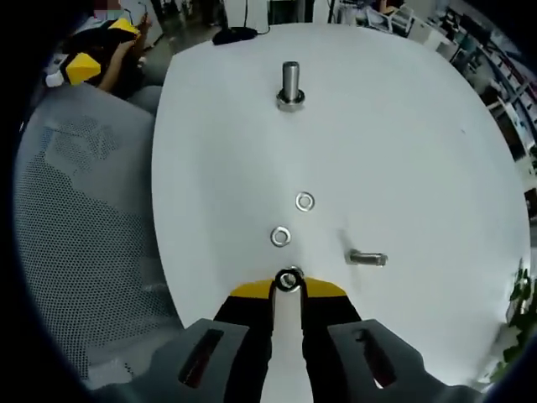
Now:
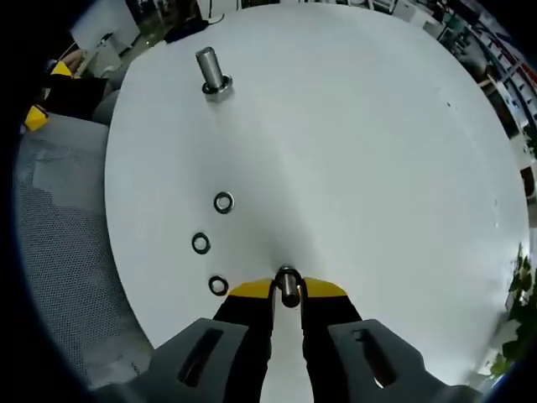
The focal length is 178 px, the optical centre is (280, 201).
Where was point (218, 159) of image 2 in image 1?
[298, 165]
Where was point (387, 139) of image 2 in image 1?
[420, 163]
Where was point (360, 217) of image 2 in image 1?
[404, 222]
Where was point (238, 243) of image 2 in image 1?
[317, 238]
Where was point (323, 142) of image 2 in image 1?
[379, 161]
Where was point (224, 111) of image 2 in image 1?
[298, 123]
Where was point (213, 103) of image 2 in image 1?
[286, 114]
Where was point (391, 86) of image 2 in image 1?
[422, 117]
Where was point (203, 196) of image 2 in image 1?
[284, 195]
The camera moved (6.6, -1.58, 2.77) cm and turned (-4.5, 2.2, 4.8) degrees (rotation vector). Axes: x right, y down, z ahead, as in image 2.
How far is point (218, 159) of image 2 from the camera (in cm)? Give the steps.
Same point in image 1: (298, 165)
Lens distortion: small
Without the rotation = (298, 165) rotated by (4.5, -2.2, -4.8) degrees = (288, 149)
Disparity in x = 288 - 218 = 70 px
Pixels from centre = 288 - 280 = 8 px
Depth = (focal length * move right - pixels from centre * move ahead) / disparity = (178 * 6.6 - 8 * 2.77) / 70 = (1174.8 - 22.16) / 70 = 1152.64 / 70 = 16.5 cm
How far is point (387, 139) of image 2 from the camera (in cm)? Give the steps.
Same point in image 1: (420, 163)
Lens distortion: too large to triangulate
Estimated depth ≈ 16.0 cm
